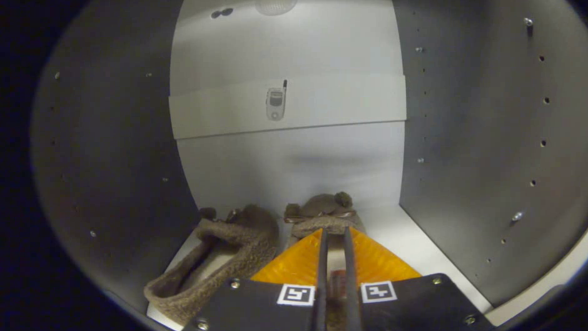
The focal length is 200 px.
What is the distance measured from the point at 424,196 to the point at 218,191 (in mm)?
296

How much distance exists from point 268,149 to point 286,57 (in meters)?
0.15

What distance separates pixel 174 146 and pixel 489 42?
39.7 cm

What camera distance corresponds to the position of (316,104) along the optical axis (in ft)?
0.84

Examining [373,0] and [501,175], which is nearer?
[501,175]

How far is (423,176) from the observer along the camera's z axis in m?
0.22

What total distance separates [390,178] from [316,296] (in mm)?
261

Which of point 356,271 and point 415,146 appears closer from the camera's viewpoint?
point 356,271

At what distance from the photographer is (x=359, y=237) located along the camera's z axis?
0.13m

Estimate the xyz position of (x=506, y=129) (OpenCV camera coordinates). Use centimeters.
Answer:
(14.4, -2.5, 8.1)

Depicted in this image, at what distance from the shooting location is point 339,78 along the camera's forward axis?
24.3cm

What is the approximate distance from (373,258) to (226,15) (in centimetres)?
36.9

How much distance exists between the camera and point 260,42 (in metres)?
0.23

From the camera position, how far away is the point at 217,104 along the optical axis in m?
0.26

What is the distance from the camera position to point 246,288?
0.238 feet

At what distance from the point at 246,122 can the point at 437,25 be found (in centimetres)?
27.1

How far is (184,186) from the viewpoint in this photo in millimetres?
301

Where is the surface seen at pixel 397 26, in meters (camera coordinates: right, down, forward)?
(0.141, -0.236, 0.206)

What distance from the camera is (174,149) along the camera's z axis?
280mm

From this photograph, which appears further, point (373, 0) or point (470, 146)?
point (373, 0)

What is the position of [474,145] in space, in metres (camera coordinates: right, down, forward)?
(0.148, -0.016, 0.121)

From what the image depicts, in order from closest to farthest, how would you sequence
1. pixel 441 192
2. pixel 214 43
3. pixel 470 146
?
1. pixel 470 146
2. pixel 441 192
3. pixel 214 43

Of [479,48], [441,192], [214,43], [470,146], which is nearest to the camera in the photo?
[479,48]
